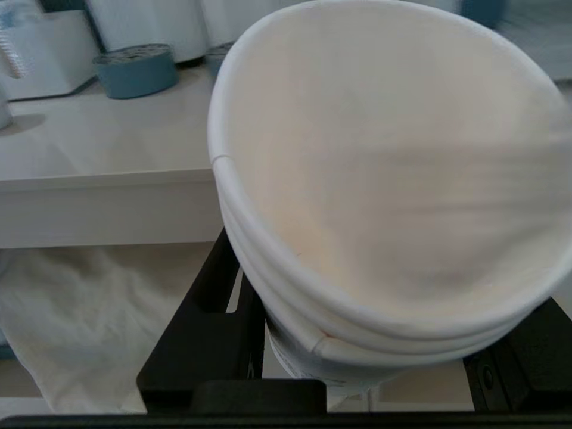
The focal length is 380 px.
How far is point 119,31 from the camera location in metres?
0.663

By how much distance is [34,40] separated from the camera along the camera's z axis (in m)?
0.613

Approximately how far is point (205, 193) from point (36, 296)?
1.891 feet

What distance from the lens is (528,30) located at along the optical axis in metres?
0.445

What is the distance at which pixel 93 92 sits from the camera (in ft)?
2.158

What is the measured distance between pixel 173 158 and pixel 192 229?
0.272 feet

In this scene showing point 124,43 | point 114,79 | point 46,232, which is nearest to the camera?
point 46,232

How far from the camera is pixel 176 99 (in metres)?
0.570

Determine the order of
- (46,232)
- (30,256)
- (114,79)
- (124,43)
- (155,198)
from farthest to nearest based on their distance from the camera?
(30,256) > (124,43) > (114,79) > (46,232) > (155,198)

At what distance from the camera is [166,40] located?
0.661 m

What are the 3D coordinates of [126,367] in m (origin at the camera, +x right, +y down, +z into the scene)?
(-0.315, 0.304, 0.793)

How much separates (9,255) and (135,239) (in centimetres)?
51.9

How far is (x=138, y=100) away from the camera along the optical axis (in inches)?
23.34

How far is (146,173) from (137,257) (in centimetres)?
37.5

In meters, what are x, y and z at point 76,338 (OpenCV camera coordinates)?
(-0.402, 0.239, 0.781)

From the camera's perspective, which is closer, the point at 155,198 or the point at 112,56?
the point at 155,198

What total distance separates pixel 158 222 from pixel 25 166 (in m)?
0.162

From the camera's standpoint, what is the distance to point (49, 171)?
43.9 cm

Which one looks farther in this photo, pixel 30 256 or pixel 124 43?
pixel 30 256

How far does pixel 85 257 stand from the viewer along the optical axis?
776 millimetres

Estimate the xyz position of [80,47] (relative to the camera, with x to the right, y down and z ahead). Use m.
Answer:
(-0.345, -0.281, 0.682)

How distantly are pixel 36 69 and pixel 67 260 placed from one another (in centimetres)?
35.5
